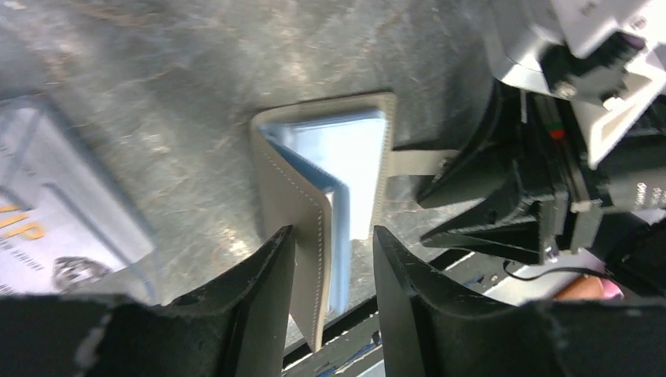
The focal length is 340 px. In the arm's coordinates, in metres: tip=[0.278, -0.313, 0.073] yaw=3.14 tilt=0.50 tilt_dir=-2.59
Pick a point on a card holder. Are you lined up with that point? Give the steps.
Card holder: at (327, 159)
Spot straight below the gripper: (287, 161)
Gap right in the image ≈ 0.022 m
Gap up in the image ≈ -0.001 m
Image right, in the arm's axes = (cos(yaw), sin(yaw)) = (cos(3.14), sin(3.14)) = (-1.000, 0.002)
Image up, in the arm's axes = (-sin(yaw), cos(yaw)) = (-0.002, -1.000)
Move = gap right * image right + gap up * image up = 0.022 * (-1.000, 0.002) + (-0.001) * (-0.002, -1.000) = (-0.022, 0.001) m
Goal = tip + move = (0.278, -0.313) + (-0.022, 0.001) = (0.256, -0.312) m
Length of the move = sqrt((-0.022)^2 + 0.001^2) = 0.022 m
Lined up (within 0.02 m)? 0.022 >= 0.02, so no
